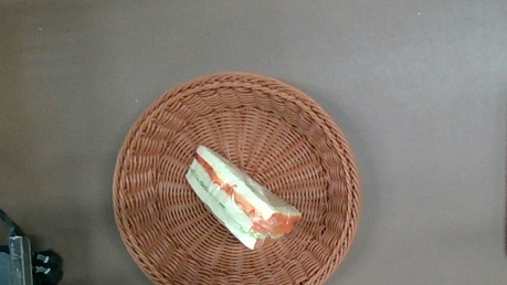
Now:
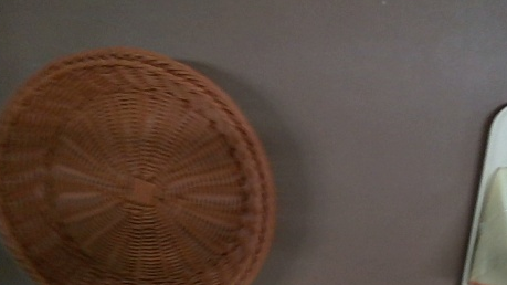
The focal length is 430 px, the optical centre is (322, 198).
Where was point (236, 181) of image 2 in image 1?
[319, 173]
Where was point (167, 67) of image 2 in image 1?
[262, 83]
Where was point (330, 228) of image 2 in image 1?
[398, 202]
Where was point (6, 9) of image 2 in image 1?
[111, 57]
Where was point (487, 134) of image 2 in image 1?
out of view
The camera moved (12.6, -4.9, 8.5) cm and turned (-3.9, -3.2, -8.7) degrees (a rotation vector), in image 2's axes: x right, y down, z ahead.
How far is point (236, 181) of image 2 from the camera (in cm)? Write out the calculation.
In image 1: (319, 173)
Lens distortion: small
Without the rotation = (319, 173) rotated by (3.9, 3.2, 8.7) degrees = (349, 145)
Disparity in x = 349 − 236 = 113 px
Pixels from centre = 349 − 322 = 27 px
Depth = (focal length × move right − pixels from centre × move ahead) ÷ disparity = (430 × 12.6 − 27 × 8.5) ÷ 113 = (5418 − 229.5) ÷ 113 = 5188.5 ÷ 113 = 45.9 cm
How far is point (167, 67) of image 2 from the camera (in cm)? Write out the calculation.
In image 1: (262, 83)
Lens distortion: small
Without the rotation = (262, 83) rotated by (3.9, 3.2, 8.7) degrees = (306, 46)
Disparity in x = 306 − 167 = 139 px
Pixels from centre = 306 − 322 = -16 px
Depth = (focal length × move right − pixels from centre × move ahead) ÷ disparity = (430 × 12.6 − (-16) × 8.5) ÷ 139 = (5418 − (-136)) ÷ 139 = 5554 ÷ 139 = 40.0 cm
